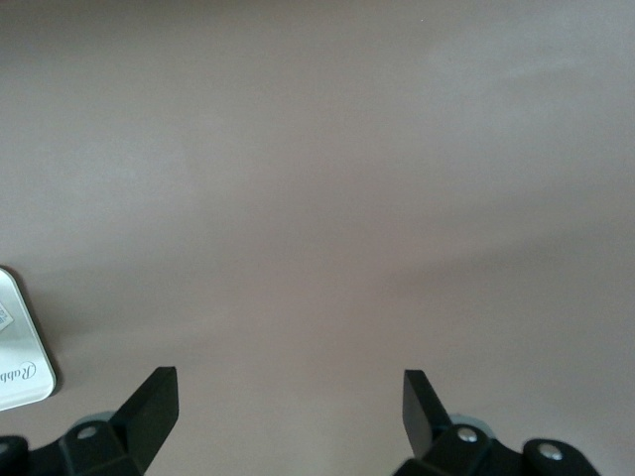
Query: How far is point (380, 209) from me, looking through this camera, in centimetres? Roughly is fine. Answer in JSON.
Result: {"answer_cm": 55}
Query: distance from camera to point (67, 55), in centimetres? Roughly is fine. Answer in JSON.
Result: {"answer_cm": 51}
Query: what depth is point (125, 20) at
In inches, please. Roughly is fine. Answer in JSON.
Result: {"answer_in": 20}
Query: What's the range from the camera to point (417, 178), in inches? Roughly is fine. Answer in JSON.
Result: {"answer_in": 22}
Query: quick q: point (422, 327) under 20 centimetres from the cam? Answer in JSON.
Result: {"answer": false}
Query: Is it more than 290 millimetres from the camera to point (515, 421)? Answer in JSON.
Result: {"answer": true}
